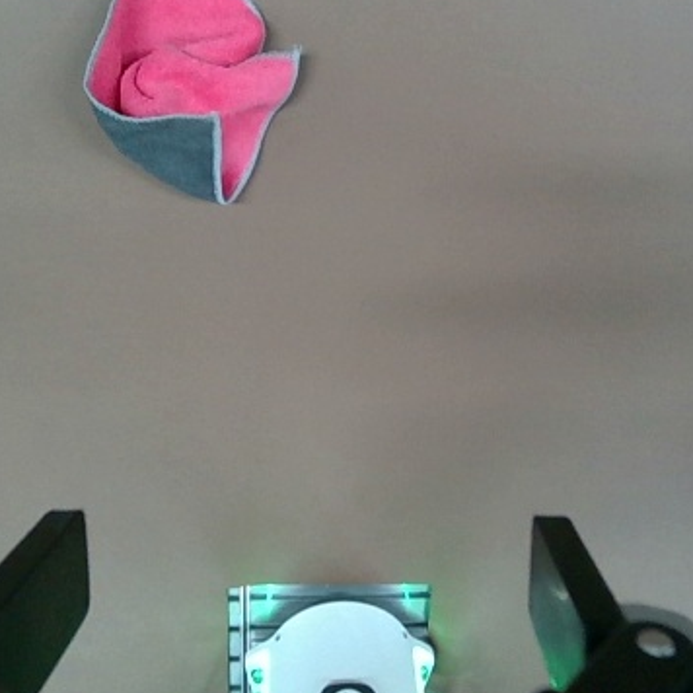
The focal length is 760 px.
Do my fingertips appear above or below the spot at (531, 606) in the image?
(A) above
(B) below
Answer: (A)
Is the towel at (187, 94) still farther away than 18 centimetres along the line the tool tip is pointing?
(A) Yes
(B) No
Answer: (A)
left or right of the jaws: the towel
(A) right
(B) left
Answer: (B)
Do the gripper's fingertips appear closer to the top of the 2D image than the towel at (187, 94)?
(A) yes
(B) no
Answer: (B)
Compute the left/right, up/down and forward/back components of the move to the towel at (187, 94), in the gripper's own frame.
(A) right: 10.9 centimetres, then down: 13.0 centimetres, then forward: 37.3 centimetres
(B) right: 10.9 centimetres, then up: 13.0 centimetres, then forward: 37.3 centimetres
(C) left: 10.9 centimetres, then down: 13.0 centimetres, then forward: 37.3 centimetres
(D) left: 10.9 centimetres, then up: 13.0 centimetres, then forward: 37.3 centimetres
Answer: (D)
